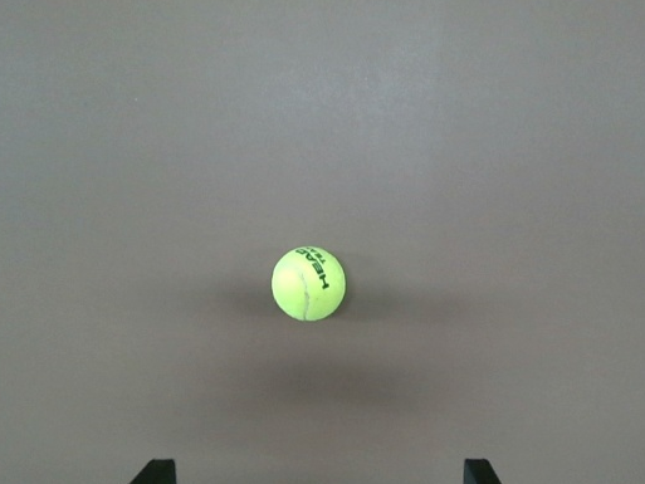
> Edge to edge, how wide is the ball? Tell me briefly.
About 64 millimeters, judging by the image.
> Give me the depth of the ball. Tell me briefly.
Roughly 416 millimeters.
